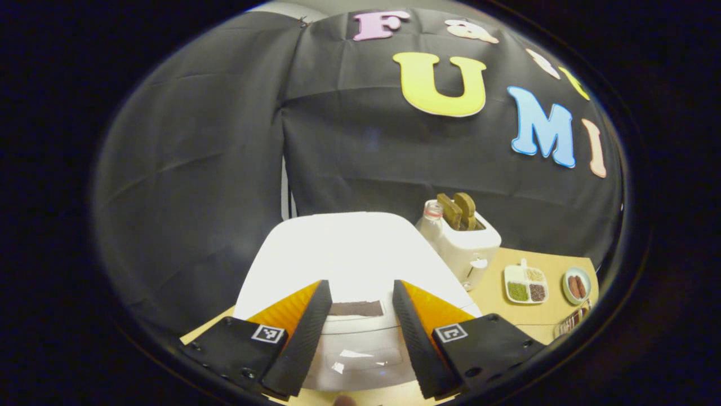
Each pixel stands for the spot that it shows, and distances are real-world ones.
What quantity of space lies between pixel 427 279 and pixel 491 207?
545 mm

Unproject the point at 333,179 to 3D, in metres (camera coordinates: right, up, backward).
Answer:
(-0.111, 0.127, -0.723)

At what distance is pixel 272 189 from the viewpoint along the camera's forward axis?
0.715 meters

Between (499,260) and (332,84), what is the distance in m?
0.968

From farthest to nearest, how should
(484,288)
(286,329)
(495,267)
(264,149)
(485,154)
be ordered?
(264,149) → (485,154) → (495,267) → (484,288) → (286,329)

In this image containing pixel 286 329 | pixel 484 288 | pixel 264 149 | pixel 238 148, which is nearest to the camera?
pixel 286 329

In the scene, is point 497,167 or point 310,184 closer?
point 497,167

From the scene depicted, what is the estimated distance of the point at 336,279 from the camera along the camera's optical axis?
18.6 cm

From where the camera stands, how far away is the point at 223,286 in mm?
522

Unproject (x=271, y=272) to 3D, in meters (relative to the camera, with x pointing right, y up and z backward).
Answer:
(-0.108, -0.090, -0.186)

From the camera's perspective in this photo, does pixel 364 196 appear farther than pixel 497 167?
Yes

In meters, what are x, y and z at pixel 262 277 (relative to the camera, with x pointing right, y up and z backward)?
(-0.116, -0.095, -0.173)

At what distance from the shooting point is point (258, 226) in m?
0.677

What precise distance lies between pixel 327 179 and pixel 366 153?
0.212 meters

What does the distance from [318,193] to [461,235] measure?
24.29 inches

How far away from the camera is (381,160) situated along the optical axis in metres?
0.624

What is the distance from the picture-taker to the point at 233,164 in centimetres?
53.9

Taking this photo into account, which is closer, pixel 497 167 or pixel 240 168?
pixel 497 167

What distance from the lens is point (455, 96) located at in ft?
1.442

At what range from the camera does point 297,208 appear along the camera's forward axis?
862 millimetres

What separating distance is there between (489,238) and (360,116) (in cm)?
59.7

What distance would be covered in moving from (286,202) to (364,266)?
71.1 cm

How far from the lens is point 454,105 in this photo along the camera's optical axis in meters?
0.452
